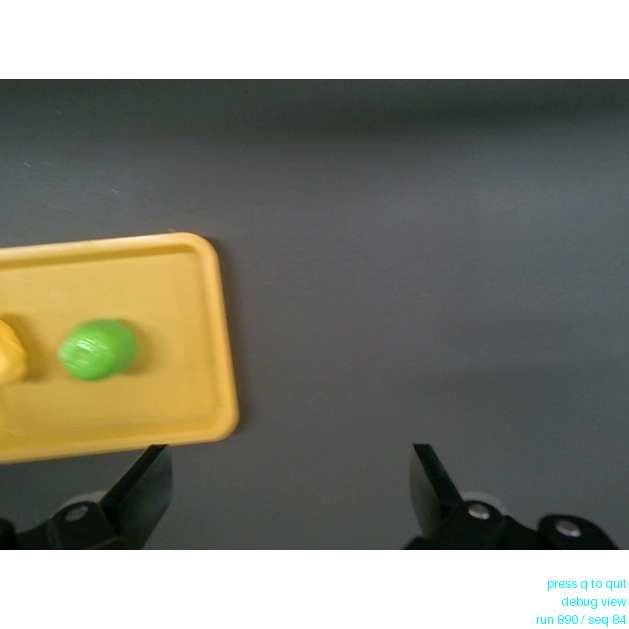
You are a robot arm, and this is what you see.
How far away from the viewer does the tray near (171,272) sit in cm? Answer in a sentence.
It's 50.3cm away.
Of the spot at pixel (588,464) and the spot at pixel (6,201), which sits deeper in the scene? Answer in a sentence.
The spot at pixel (588,464) is farther.
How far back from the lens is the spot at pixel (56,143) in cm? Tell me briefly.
Approximately 47.3cm.
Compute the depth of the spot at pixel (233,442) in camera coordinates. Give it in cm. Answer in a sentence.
I'd estimate 54.5cm.
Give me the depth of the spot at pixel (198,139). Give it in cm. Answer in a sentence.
It's 48.4cm away.
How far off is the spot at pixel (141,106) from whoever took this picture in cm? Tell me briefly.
Estimated at 47.3cm.
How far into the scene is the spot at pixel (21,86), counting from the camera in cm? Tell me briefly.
About 46.1cm from the camera.
